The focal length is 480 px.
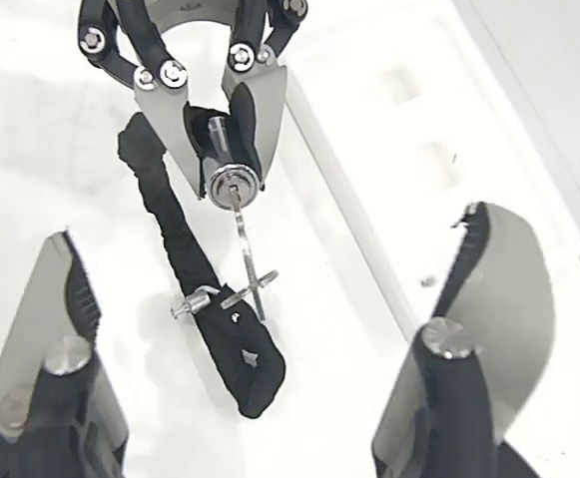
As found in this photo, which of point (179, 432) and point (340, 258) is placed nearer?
point (179, 432)

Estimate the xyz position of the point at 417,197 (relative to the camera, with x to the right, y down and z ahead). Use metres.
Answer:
(0.121, -0.040, 0.466)

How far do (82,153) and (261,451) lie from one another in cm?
31.5

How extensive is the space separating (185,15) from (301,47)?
11.32 inches

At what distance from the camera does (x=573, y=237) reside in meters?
0.490

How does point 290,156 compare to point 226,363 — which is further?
point 290,156

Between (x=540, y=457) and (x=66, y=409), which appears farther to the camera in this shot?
(x=540, y=457)

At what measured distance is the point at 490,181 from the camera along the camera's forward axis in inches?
19.21

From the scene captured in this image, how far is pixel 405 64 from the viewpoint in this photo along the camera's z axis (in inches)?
19.18

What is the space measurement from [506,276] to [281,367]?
1.162 feet

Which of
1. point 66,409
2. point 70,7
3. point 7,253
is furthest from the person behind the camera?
point 70,7

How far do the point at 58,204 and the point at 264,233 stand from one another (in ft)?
0.617

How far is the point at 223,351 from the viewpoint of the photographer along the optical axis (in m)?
0.411

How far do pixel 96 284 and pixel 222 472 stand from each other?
19.7 centimetres

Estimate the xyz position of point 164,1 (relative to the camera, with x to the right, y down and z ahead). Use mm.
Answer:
(-49, -90, 176)

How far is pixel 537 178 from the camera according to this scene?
49.5 cm

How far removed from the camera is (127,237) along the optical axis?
0.428m

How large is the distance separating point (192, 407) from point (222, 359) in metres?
0.052

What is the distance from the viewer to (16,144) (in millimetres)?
418

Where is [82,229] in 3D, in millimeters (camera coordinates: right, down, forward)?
(-188, -8, 420)

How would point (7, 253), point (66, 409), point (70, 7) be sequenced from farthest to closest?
point (70, 7)
point (7, 253)
point (66, 409)

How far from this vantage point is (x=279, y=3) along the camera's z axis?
188mm

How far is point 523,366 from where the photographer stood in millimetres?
84
